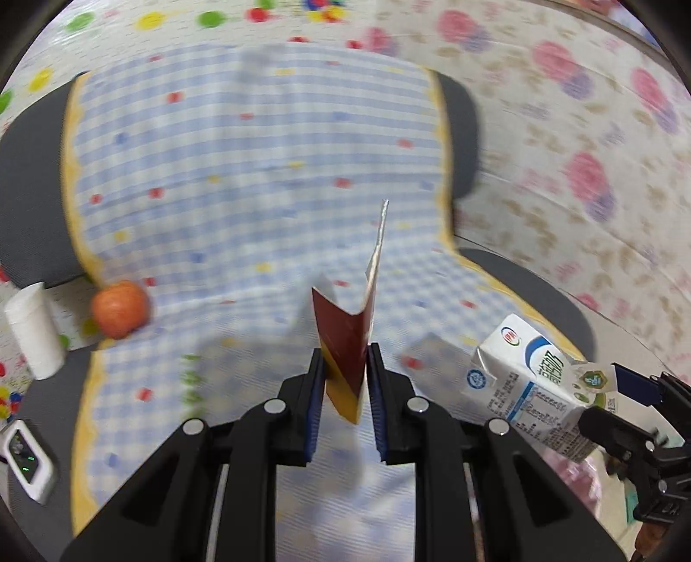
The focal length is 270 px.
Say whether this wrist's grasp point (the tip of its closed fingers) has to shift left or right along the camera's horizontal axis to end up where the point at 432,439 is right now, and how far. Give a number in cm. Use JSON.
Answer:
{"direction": "right", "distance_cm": 2.4}

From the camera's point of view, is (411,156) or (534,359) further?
(411,156)

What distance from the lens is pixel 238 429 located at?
66 millimetres

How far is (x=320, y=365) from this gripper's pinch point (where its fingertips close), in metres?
0.027

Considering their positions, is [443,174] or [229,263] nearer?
[229,263]

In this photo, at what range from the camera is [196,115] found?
0.698 ft

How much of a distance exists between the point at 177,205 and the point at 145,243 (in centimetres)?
6.3

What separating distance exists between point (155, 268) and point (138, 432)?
20.5cm

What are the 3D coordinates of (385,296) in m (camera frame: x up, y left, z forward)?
(-0.006, -0.051, 0.329)

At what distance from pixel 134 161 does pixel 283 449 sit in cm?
31.3

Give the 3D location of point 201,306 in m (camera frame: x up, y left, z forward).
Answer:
(-0.019, 0.185, 0.311)

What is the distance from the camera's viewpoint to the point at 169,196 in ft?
0.774

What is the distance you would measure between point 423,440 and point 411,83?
19.08 inches

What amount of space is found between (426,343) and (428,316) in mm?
51

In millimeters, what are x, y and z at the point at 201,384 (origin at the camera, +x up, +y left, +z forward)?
(-83, 127, 203)

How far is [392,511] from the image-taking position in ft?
0.410

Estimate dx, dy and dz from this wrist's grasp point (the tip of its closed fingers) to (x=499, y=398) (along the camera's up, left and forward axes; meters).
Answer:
(-0.034, -0.100, 0.009)

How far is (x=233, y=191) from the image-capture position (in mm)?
277

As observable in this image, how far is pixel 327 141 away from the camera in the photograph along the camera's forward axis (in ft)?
1.030

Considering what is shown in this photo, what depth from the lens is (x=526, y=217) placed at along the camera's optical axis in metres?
0.496

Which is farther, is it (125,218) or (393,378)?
(125,218)

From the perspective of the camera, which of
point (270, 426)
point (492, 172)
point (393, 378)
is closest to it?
point (270, 426)

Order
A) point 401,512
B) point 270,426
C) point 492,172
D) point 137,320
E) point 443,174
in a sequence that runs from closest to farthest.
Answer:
point 270,426, point 401,512, point 137,320, point 443,174, point 492,172

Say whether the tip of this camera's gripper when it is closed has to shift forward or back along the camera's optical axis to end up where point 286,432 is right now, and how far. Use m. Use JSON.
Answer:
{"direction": "back", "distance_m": 0.059}

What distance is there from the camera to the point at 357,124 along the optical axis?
1.055 ft

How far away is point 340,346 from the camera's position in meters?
0.102

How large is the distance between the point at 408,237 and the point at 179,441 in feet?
1.427
